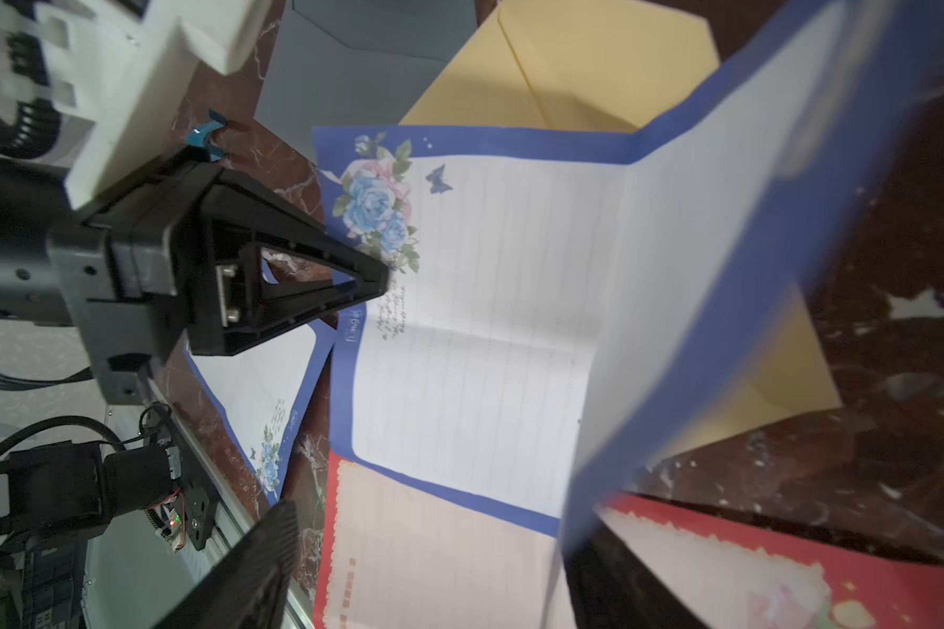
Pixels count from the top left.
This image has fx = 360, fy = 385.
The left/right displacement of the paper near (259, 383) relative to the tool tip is 15.5 cm left.
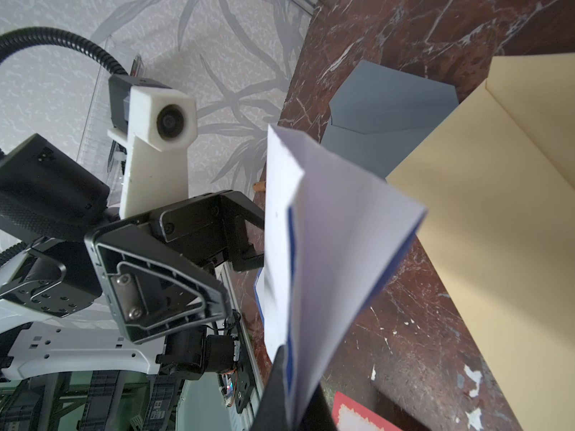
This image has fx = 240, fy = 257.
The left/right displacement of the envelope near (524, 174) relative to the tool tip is 15.6 cm right.
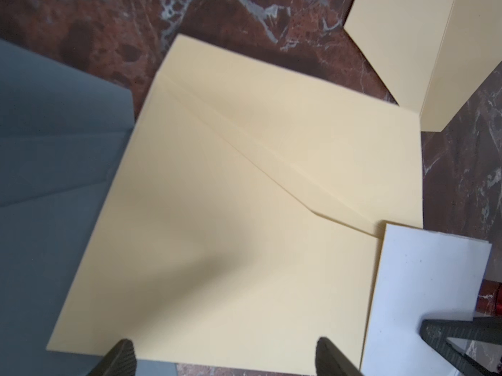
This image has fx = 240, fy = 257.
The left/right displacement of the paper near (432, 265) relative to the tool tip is 15.9 cm right.
